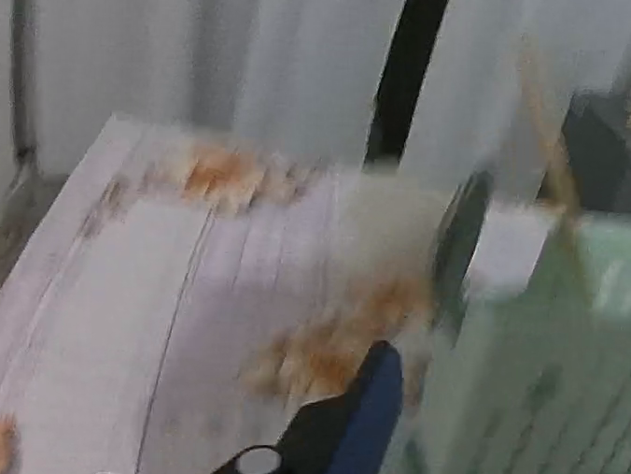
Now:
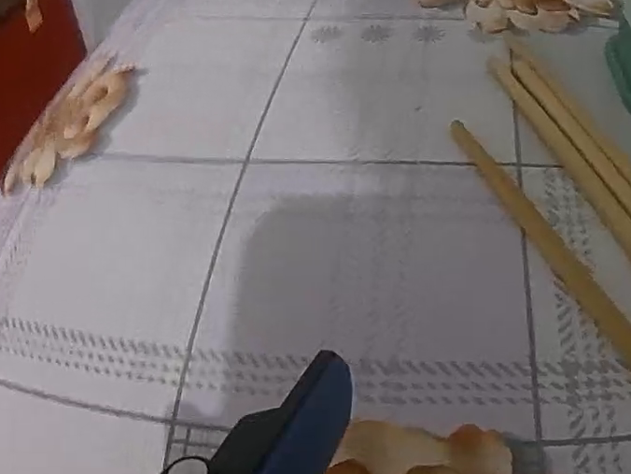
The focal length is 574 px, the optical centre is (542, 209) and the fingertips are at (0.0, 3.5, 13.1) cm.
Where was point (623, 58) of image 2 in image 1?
[418, 467]
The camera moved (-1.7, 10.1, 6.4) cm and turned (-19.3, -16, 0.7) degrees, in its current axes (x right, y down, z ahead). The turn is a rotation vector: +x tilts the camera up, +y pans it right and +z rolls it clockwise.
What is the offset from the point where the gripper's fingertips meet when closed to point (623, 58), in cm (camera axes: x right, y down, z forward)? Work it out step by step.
In image 1: (418, 467)
Lens distortion: too large to triangulate
Depth by eye ≈ 24.0 cm
Right of the camera ≈ 3.5 cm
Down from the camera ≈ -6.5 cm
Offset = (right, down, depth) - fingertips = (3.5, -6.5, 24.0) - (0.0, 3.5, 13.1) = (3.5, -10.0, 10.9) cm
Would closing now pinch that exact spot? no
